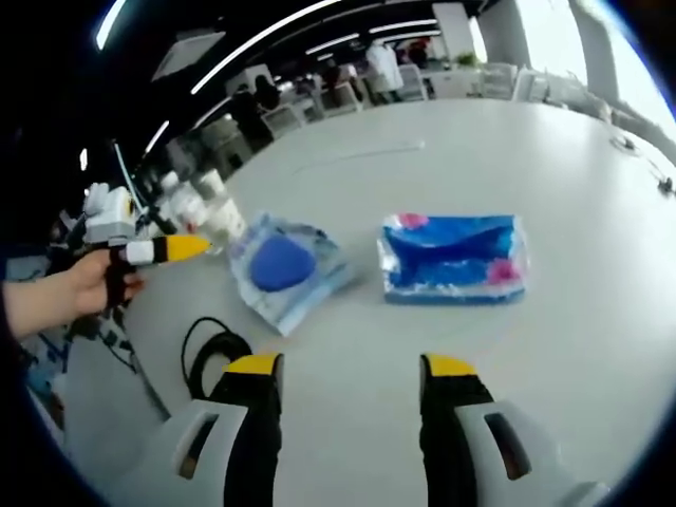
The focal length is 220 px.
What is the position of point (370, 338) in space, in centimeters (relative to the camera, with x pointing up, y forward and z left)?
(-6.9, 18.1, -1.9)

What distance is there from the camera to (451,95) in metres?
2.126

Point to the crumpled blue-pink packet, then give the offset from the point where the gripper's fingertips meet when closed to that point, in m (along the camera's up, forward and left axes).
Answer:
[454,259], offset (0.054, 0.064, -0.088)

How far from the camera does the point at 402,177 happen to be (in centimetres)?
34.0

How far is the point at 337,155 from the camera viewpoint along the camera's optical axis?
19.88 inches

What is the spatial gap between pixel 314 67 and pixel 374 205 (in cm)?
357.9

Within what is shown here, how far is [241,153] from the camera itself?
147.20 inches

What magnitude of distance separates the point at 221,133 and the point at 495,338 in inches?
202.70

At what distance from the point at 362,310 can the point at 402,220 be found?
0.361 ft

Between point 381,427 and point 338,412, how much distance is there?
0.036m

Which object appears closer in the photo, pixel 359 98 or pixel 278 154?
pixel 278 154

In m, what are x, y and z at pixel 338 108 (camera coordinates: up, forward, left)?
(1.736, 2.184, 0.108)

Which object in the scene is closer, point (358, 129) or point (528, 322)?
point (528, 322)

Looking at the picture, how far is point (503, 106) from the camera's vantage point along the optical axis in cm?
52.7

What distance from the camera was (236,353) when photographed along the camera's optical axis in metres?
0.203

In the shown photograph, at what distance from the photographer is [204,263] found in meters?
0.372

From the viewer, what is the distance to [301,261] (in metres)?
0.260

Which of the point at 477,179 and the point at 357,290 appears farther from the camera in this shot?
the point at 477,179
